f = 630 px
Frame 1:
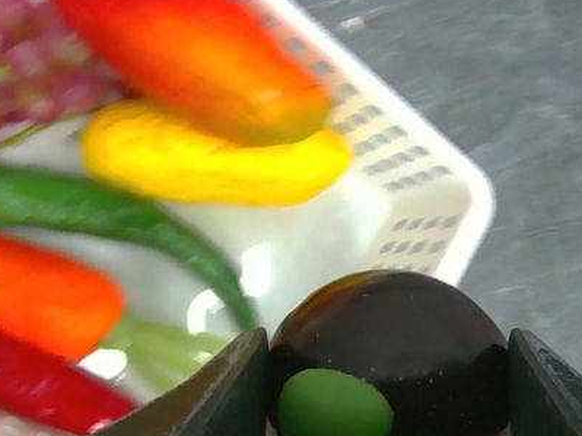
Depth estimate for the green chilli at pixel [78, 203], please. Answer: ~28.7 centimetres
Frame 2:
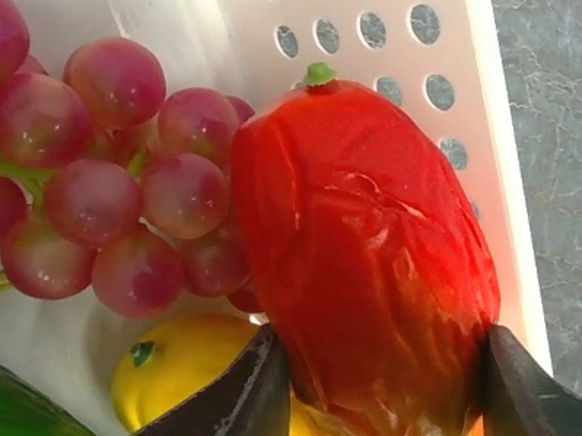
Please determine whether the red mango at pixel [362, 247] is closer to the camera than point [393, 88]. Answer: yes
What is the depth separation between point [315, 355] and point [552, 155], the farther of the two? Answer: ~17.5 centimetres
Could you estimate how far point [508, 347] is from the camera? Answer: ~11.6 centimetres
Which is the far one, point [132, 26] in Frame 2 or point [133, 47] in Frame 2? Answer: point [132, 26] in Frame 2
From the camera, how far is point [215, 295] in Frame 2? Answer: ~14.9 centimetres
